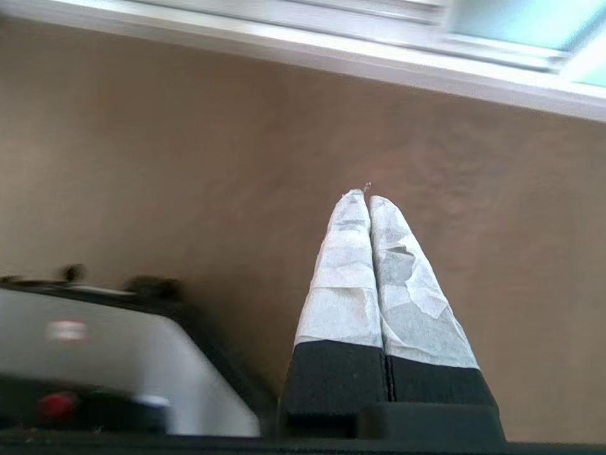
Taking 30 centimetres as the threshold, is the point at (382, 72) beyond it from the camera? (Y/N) Y
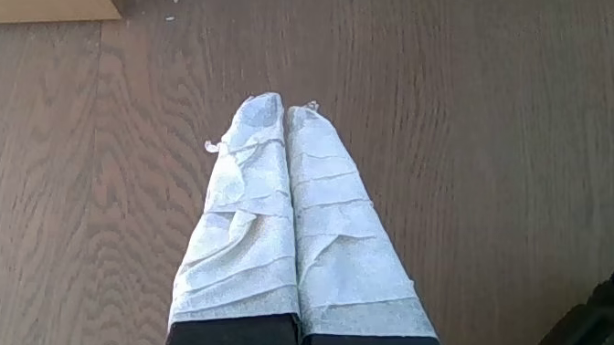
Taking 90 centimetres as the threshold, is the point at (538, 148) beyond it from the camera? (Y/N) N
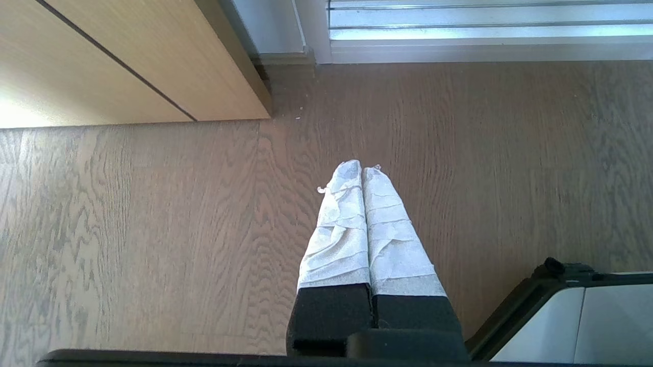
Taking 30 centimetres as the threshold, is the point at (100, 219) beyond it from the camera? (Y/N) Y
